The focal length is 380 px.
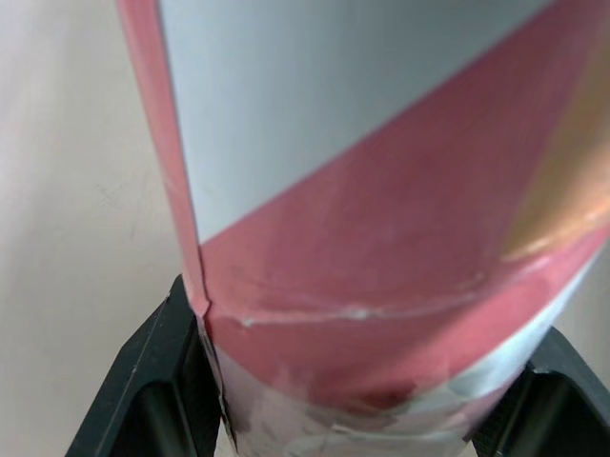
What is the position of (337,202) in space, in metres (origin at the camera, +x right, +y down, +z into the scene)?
(0.005, -0.004, 0.051)

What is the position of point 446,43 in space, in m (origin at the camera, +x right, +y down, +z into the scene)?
(0.019, -0.024, 0.049)

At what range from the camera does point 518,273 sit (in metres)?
0.058

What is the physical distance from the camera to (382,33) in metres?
0.047

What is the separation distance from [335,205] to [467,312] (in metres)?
0.026

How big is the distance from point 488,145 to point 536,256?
21mm

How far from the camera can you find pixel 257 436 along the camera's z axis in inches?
2.72

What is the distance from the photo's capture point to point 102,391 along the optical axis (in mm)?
61

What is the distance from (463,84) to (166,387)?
2.53 inches

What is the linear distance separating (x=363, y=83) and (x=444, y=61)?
1.2 cm

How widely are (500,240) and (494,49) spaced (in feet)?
0.089

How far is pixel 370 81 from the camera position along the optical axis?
0.049 metres

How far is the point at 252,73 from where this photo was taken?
0.166 ft

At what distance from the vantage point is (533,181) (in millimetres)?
57

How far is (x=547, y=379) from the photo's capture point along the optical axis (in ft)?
0.199

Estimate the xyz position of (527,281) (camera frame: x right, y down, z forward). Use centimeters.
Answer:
(3.6, 0.9, 6.0)

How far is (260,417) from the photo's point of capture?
0.064 metres
